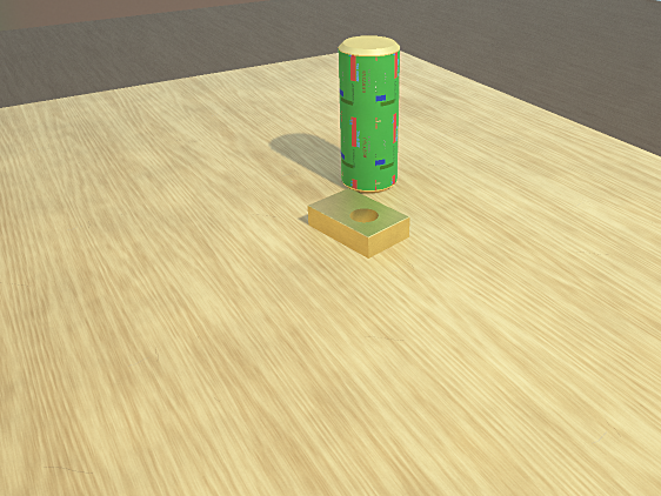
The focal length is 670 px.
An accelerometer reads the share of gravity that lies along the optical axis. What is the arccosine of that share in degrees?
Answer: roughly 58°
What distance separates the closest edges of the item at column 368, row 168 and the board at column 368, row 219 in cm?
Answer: roughly 2.6 centimetres
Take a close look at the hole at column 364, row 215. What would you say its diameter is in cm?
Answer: roughly 2.3 centimetres
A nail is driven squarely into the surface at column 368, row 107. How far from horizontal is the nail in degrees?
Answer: roughly 0°
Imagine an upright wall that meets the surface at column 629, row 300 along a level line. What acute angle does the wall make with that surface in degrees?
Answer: roughly 90°
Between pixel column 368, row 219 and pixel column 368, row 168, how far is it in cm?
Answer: roughly 6.4 centimetres
